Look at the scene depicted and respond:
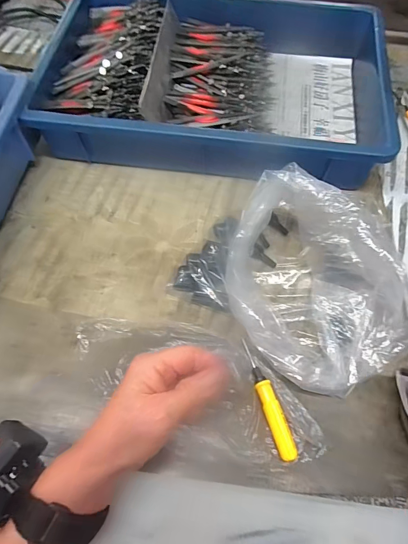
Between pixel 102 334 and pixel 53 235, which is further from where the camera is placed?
pixel 53 235

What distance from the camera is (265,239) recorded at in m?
0.409

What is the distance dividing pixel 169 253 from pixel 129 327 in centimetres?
10.8

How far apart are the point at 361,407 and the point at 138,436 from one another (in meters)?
0.211

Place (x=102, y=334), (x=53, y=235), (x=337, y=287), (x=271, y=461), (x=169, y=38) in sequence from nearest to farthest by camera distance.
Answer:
(x=271, y=461) < (x=102, y=334) < (x=337, y=287) < (x=53, y=235) < (x=169, y=38)

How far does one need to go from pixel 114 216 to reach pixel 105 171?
7.5cm

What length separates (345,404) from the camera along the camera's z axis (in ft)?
1.059

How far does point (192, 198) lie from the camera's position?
45.2 cm

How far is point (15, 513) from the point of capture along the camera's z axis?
0.740ft

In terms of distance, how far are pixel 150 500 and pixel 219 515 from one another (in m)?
0.057

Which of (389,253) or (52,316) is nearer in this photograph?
(389,253)

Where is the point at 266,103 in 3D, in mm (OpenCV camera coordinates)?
(89, -237, 515)

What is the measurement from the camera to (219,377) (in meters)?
0.262

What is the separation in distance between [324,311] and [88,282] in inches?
9.96

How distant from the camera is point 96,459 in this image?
0.761 feet

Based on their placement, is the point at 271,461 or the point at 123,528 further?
the point at 271,461

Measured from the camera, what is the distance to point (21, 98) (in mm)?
418

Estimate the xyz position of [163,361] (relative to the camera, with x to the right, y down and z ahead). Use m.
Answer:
(-0.029, 0.065, 0.256)

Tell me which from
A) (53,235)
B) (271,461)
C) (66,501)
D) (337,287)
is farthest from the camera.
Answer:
(53,235)

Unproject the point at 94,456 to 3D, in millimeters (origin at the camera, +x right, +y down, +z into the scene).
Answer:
(-72, 122, 233)

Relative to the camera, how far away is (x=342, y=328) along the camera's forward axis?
1.136ft

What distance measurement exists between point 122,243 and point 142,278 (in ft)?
0.172

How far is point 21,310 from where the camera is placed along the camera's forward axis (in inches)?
14.84
